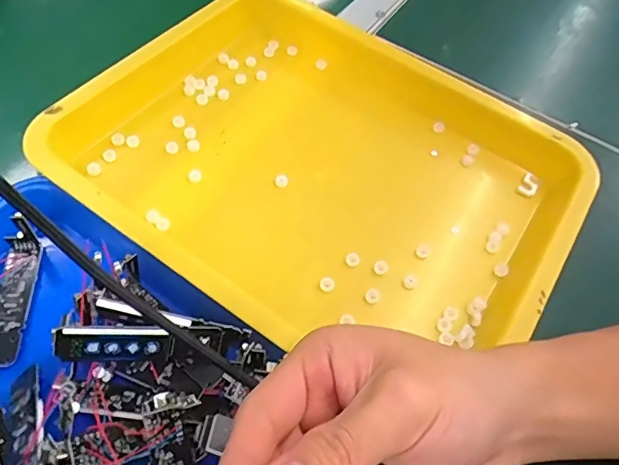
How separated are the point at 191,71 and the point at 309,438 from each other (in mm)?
324

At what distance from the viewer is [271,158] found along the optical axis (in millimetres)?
372

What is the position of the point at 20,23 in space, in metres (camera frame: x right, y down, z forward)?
(-0.349, -0.252, 0.599)

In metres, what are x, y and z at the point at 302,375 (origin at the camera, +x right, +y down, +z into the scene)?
(-0.003, 0.052, 0.185)

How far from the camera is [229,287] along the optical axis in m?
0.279

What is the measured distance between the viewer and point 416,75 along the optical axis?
0.403 metres

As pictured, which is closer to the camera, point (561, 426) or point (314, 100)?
point (561, 426)

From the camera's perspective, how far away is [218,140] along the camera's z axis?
37.2 cm

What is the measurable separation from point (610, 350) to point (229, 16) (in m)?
0.366

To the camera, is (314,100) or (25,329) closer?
(25,329)

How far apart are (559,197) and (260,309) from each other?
234 millimetres

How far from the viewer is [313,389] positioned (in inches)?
7.29

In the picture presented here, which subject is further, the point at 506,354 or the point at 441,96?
the point at 441,96

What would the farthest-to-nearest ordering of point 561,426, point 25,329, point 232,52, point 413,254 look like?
1. point 232,52
2. point 413,254
3. point 25,329
4. point 561,426

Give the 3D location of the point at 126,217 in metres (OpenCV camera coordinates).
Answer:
(-0.109, -0.009, 0.296)

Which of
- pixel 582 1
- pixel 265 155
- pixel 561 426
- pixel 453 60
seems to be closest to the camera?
pixel 561 426

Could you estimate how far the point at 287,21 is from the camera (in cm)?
43.0

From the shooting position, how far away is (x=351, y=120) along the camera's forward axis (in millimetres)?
416

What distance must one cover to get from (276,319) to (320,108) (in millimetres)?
216

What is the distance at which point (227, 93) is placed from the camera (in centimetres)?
39.7

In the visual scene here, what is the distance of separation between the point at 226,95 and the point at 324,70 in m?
0.089

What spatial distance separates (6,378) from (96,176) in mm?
143

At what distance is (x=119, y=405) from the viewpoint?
9.62 inches
